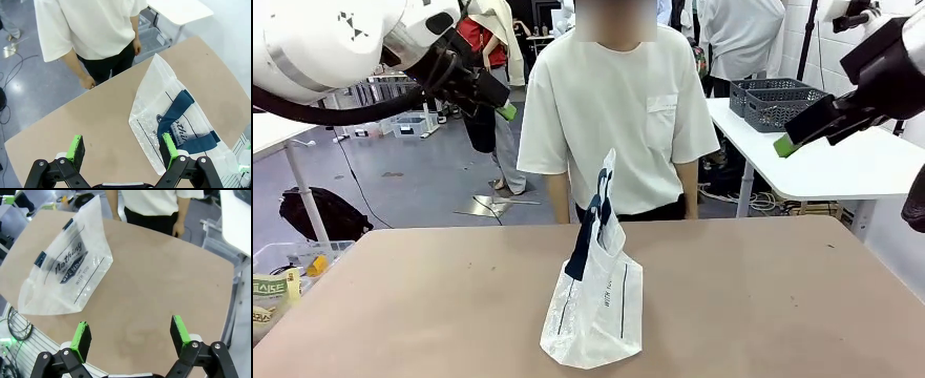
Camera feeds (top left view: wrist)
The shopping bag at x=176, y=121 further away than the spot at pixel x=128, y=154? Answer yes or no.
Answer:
No.
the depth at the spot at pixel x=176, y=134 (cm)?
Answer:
35.9 cm.
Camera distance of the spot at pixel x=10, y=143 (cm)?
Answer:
44.5 cm.
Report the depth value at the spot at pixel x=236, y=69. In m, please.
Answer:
1.197 m.
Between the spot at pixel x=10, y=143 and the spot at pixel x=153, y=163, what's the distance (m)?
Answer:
0.599 m.
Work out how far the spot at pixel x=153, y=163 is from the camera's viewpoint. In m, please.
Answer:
0.466 m.
